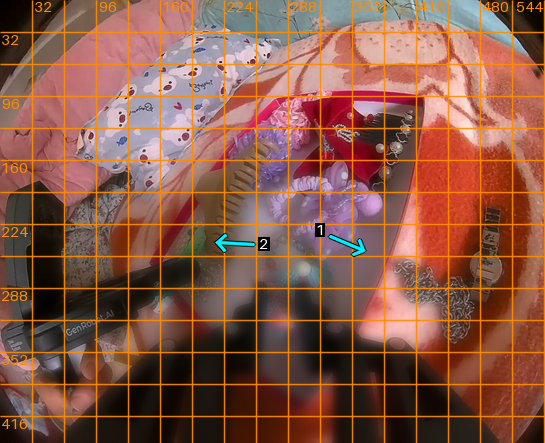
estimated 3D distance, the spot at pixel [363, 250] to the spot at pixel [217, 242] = 11.9 cm
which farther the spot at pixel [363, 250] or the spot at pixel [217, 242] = the spot at pixel [217, 242]
